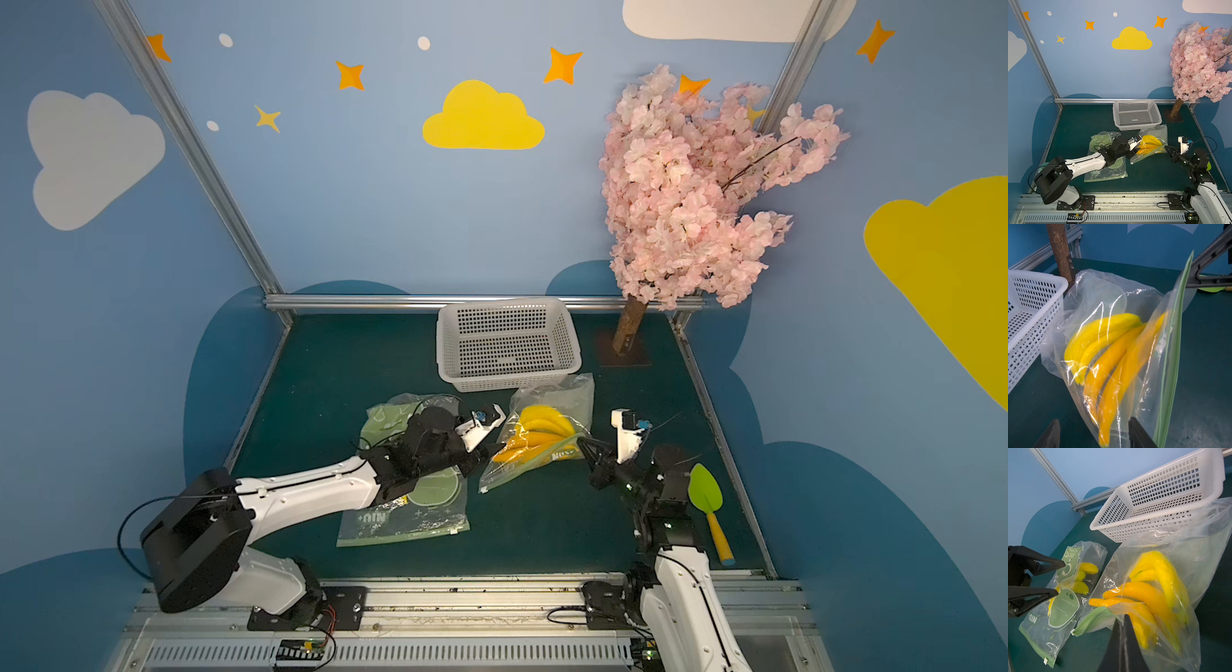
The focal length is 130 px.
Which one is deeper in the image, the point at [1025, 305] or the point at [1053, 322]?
From the camera's viewpoint, the farther of the point at [1053, 322] and the point at [1025, 305] is the point at [1025, 305].
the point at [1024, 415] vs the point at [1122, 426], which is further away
Measured from the camera, the farther of the point at [1024, 415] and the point at [1122, 426] is the point at [1024, 415].
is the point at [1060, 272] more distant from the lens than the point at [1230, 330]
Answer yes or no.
yes
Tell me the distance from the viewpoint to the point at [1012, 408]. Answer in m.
The point at [1012, 408] has a depth from the camera of 0.208 m.
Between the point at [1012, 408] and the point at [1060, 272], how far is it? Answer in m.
Measured in 3D, the distance from the point at [1060, 272] to the point at [1012, 408] is 0.398 m.
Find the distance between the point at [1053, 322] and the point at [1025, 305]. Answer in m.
A straight line from the point at [1053, 322] to the point at [1025, 305] would be 0.168 m long.
